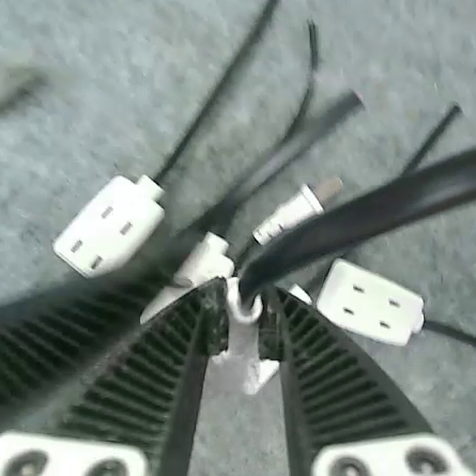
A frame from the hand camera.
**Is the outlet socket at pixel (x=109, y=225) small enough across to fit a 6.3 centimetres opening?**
Yep

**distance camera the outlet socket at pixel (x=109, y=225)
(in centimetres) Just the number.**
23.2

